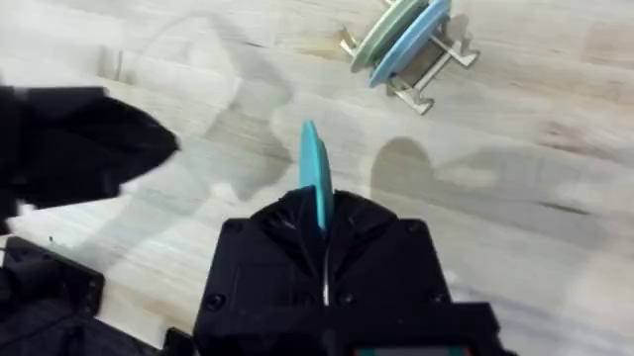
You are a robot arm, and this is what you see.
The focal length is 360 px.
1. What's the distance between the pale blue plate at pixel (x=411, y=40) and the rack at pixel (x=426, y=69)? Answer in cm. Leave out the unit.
10.7
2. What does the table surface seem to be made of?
Light-coloured wood
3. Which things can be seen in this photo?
A black gripper holding a turquoise plate-like disc, a small rack with two plates, and other dark equipment on a pale tabletop.
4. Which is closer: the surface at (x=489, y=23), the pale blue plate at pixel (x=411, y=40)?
pale blue plate at pixel (x=411, y=40)
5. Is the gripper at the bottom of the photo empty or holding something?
Holding something
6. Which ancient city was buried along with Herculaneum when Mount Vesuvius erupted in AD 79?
Pompeii
